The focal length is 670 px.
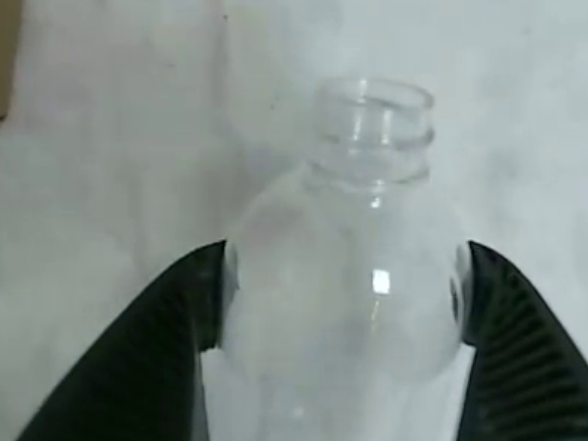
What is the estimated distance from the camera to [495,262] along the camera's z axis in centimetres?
12.8

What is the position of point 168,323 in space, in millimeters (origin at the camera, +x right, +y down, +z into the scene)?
(-21, 17, 115)

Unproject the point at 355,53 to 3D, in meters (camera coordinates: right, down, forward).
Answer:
(0.015, -0.040, 0.160)

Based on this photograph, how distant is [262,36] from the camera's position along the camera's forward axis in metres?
0.16

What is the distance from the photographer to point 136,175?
17.0cm

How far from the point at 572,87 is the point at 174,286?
102 millimetres

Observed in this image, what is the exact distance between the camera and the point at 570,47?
0.15 metres

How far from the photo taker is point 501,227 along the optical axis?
0.16 m

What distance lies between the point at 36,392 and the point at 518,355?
0.13 meters

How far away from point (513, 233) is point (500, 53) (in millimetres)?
43

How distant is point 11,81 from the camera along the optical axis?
171mm

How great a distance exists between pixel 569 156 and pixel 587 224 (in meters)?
0.02

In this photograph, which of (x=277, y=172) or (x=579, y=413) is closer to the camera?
(x=579, y=413)

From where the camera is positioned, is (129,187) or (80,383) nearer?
(80,383)

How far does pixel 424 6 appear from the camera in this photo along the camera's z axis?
157 millimetres

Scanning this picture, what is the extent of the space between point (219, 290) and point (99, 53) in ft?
0.24

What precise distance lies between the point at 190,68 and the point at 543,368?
109mm

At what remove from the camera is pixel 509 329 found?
108mm

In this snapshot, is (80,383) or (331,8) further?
(331,8)

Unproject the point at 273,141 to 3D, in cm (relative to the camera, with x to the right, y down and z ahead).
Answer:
(-0.5, -1.9, 16.5)

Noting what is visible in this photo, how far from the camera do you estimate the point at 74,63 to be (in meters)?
0.17
